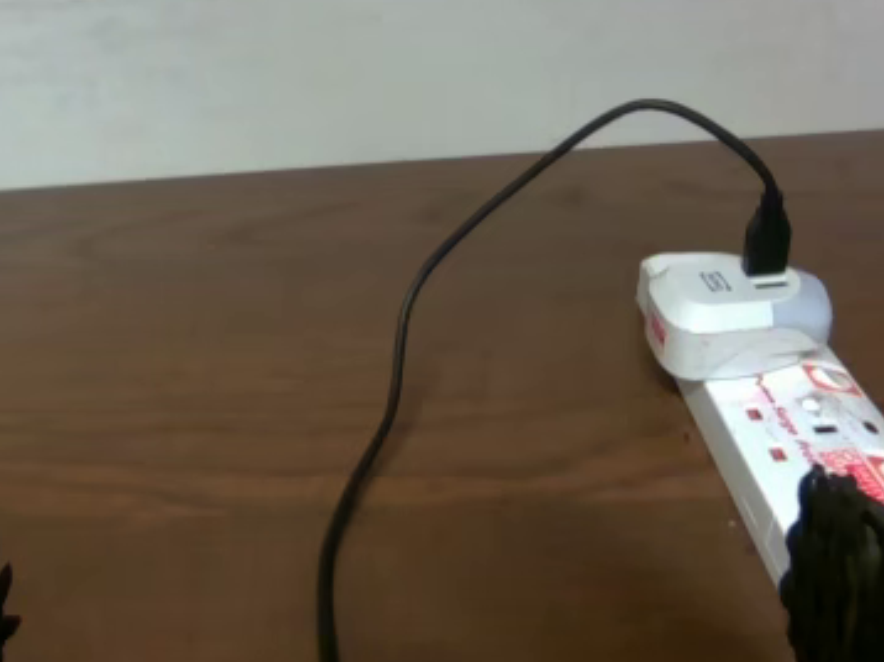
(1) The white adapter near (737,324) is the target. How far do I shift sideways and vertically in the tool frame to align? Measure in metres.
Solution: You'd move 0.145 m to the right and 0.078 m down.
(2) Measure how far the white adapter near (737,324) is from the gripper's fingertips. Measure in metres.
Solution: It's 0.273 m.
